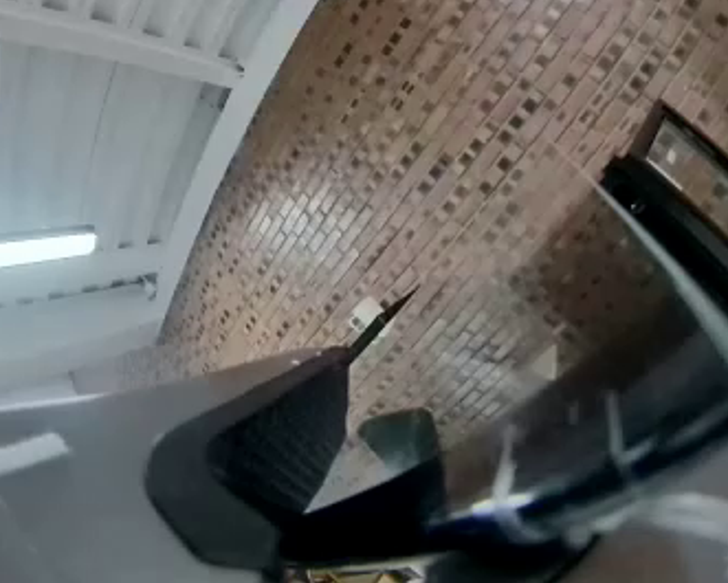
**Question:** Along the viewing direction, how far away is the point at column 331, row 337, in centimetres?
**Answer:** About 160 cm.

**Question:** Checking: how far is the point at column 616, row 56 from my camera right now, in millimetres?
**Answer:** About 697 mm.

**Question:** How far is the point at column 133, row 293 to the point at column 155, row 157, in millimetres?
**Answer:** About 1221 mm.

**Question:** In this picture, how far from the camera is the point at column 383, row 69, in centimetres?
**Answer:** About 110 cm.

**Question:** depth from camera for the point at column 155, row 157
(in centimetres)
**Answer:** About 179 cm.

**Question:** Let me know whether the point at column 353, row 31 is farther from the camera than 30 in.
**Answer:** Yes.

